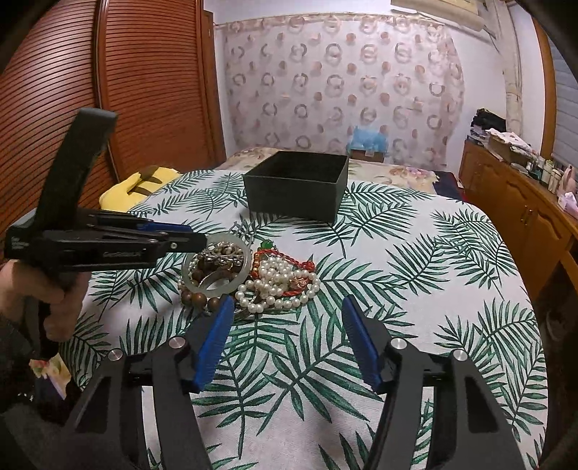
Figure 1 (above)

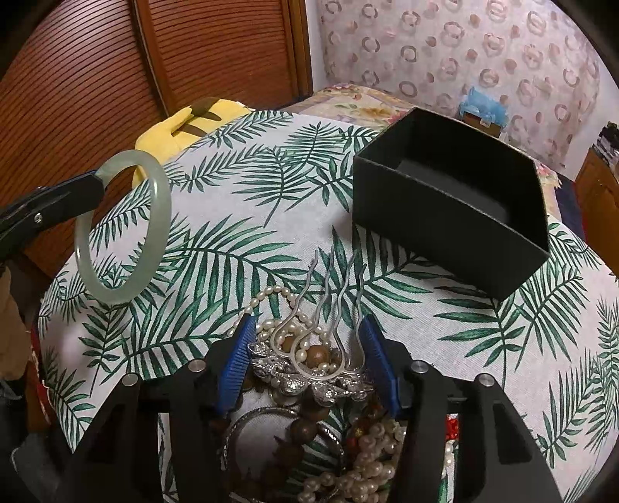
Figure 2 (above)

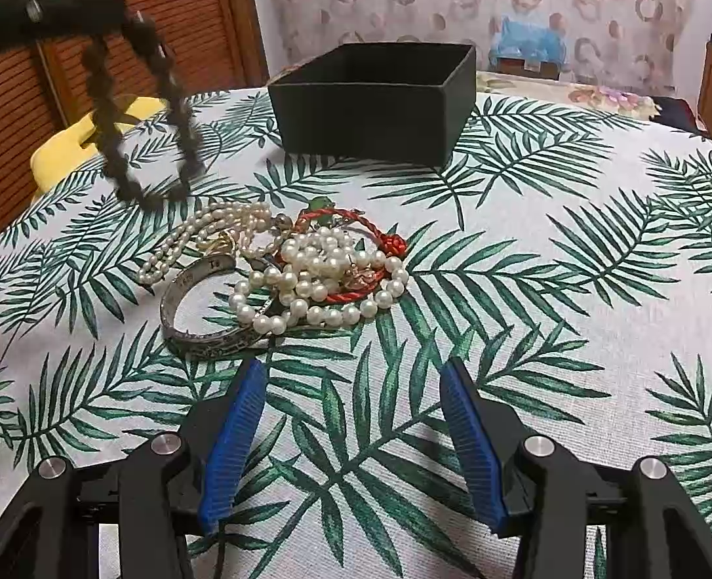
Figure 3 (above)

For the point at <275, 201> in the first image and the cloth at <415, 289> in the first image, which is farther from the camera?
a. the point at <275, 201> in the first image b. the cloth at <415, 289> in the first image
a.

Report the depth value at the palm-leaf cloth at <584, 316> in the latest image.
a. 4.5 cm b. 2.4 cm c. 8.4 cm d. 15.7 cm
d.

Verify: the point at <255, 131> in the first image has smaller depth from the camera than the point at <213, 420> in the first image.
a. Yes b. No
b.

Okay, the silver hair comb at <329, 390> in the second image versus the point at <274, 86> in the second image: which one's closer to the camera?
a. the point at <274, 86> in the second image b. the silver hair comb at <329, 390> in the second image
b.

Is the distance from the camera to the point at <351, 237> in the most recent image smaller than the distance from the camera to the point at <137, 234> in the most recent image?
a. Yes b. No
a.

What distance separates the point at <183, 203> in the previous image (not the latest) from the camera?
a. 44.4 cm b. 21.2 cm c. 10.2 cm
b.

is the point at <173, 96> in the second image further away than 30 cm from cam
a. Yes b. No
a.

